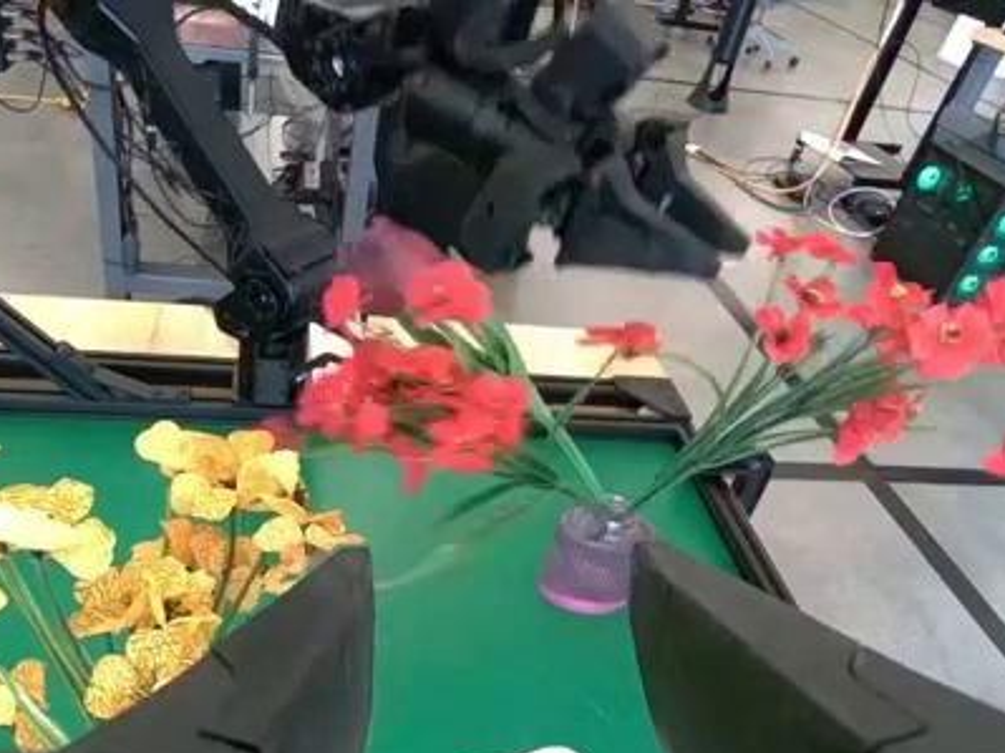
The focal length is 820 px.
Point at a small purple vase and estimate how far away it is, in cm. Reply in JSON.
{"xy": [583, 583], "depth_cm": 55.4}
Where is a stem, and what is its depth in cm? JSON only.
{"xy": [46, 726], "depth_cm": 22.5}
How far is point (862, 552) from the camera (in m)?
1.912
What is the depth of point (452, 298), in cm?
40.6
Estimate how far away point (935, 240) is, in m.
2.969
